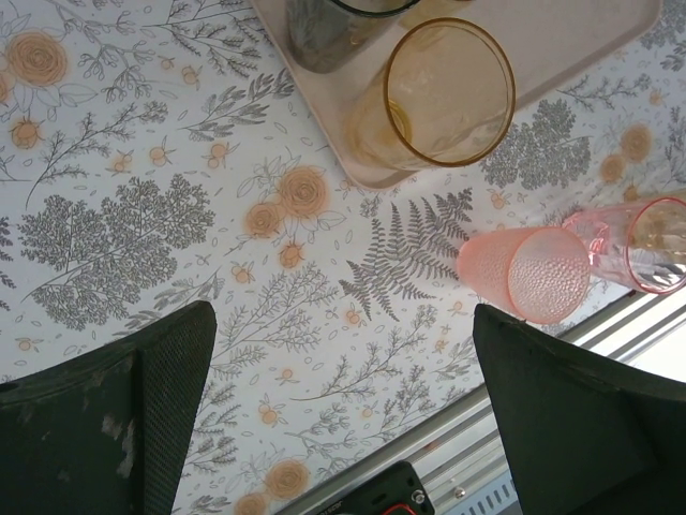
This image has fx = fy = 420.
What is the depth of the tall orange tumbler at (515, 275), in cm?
34.6
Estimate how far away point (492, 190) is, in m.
0.412
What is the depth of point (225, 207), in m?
0.354
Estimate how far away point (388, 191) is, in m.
0.386
